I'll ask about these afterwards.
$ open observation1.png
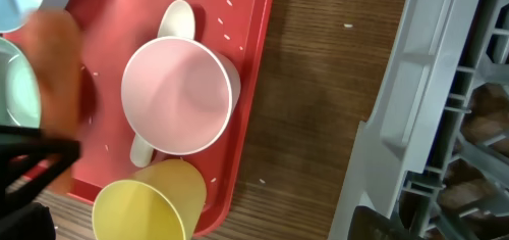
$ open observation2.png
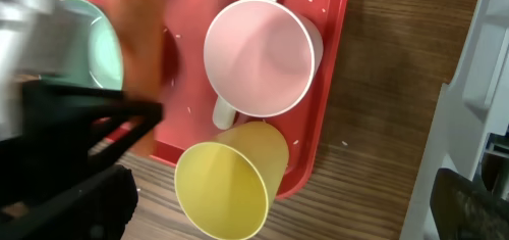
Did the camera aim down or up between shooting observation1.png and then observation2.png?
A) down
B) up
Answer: A
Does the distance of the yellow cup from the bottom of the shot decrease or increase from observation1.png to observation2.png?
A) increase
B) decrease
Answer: A
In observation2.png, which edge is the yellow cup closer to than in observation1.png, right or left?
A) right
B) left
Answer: A
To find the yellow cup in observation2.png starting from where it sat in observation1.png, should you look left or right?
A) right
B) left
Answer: A
